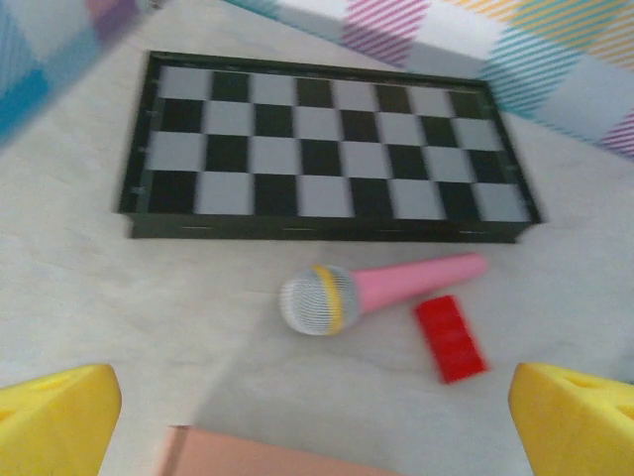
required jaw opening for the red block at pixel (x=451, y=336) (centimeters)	3
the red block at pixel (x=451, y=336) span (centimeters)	6
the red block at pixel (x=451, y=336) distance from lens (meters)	0.30
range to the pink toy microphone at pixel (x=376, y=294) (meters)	0.29
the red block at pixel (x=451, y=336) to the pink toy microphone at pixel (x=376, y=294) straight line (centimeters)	7
